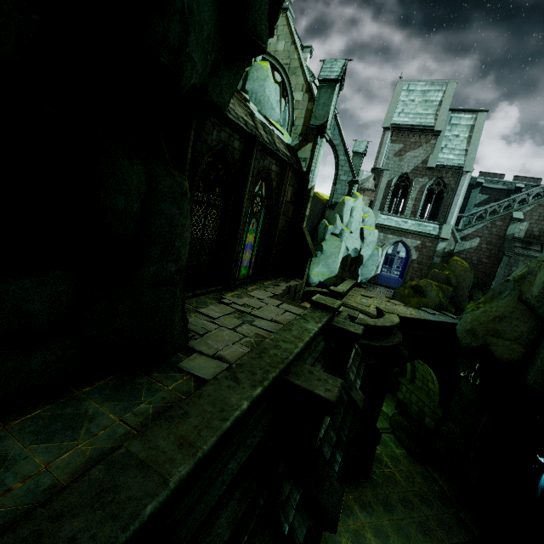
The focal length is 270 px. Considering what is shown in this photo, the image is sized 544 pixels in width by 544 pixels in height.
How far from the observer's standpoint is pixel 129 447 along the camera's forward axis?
8.73 feet

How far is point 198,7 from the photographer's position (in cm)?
327

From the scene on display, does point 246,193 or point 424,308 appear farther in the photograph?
point 424,308

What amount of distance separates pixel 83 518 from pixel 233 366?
98.8 inches

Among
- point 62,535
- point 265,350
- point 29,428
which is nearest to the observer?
point 62,535

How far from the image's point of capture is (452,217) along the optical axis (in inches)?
1036

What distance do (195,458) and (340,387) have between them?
11.2 feet

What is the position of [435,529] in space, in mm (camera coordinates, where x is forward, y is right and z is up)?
(12766, 7679, -12107)

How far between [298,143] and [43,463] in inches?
611

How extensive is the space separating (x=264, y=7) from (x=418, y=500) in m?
20.3

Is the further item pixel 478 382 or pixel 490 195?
pixel 490 195

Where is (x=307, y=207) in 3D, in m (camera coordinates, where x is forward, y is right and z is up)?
(15.15, 1.96, 3.57)

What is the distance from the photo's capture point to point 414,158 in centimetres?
2748

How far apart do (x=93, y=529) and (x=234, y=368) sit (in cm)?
249

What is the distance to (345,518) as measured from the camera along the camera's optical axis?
12.4m

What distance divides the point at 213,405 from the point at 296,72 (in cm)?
1676

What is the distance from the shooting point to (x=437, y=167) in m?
26.5

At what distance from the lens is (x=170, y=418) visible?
3107mm

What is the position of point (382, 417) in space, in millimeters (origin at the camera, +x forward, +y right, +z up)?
(19984, 8150, -10710)

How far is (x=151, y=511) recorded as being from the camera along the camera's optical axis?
2184 millimetres

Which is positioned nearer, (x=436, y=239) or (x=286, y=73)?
(x=286, y=73)

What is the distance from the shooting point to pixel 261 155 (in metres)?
10.7

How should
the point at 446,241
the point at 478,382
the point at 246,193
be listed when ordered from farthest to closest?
the point at 446,241
the point at 478,382
the point at 246,193
